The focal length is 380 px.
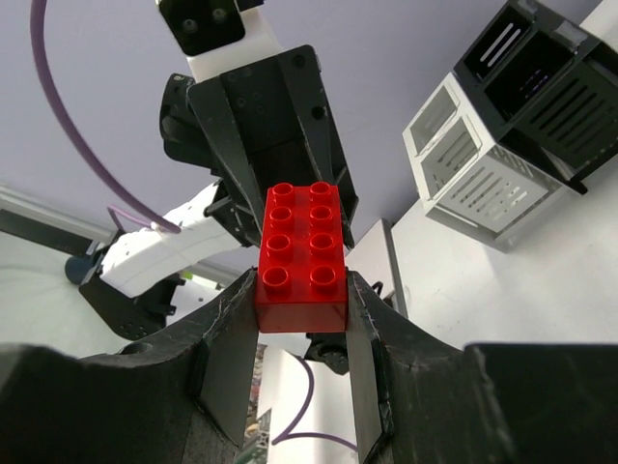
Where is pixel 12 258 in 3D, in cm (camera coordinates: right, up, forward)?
(-173.5, -16.3, 213.2)

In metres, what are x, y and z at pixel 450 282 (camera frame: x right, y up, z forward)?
(0.193, -0.076, 0.545)

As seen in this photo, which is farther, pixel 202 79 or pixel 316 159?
pixel 202 79

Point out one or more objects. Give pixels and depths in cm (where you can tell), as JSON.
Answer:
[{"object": "red lego", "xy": [300, 251], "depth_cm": 14.1}, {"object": "black tray", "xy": [541, 87]}, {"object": "white slatted box", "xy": [483, 164], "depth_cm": 38.8}]

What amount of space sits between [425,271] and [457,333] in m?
0.132

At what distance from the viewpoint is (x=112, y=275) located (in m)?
0.434

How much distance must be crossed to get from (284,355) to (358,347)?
98.3 cm

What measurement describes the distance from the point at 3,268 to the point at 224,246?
7.792 ft

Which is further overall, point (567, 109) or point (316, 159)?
point (567, 109)

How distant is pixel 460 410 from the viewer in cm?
3.5

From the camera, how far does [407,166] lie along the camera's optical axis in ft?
2.331

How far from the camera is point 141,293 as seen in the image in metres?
0.461

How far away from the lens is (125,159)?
712 millimetres

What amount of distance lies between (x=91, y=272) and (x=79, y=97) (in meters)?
0.361

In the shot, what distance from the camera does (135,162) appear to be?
2.348ft

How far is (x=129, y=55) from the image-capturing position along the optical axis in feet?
1.930

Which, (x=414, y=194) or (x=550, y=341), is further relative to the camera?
(x=414, y=194)

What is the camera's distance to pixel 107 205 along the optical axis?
2.556ft
